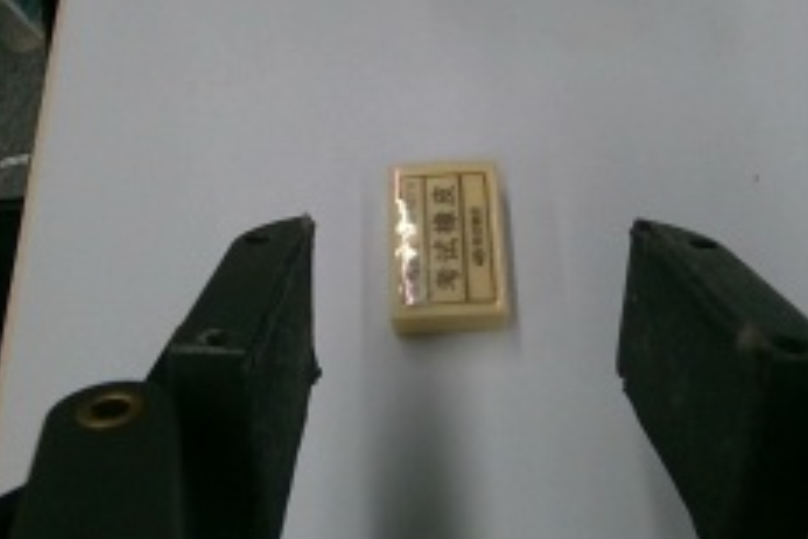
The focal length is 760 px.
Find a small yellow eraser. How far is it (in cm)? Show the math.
Pixel: (449, 253)
Opposite edges: (445, 162), (451, 330)
Size in pixels = sqrt((451 - 445)^2 + (330 - 162)^2) = 168 px
Actual size ≈ 3.4 cm
Depth = focal length * actual size / size in pixels = 760 * 3.4 / 168 = 15.4 cm
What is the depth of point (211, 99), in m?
0.182
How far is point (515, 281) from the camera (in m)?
0.158
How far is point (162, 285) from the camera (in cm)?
16.4
